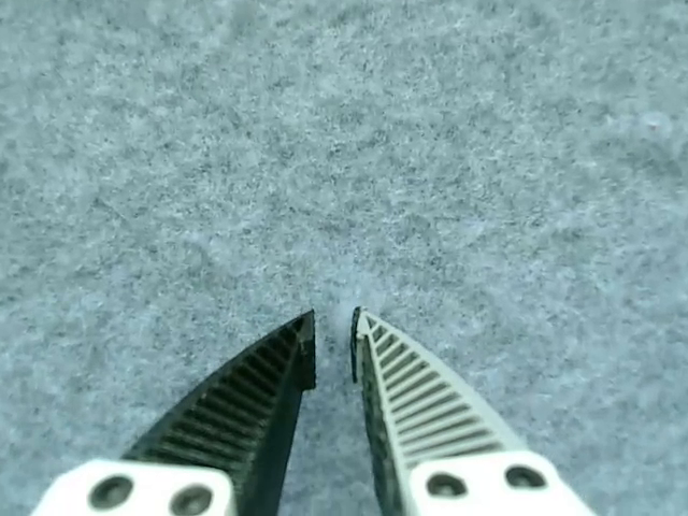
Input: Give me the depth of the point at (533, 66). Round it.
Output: About 13cm.
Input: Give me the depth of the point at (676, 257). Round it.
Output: About 13cm.
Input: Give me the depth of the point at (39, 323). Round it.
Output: About 13cm.
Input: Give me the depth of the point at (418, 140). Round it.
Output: About 13cm.
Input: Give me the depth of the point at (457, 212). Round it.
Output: About 13cm.
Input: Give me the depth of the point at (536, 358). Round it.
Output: About 13cm.
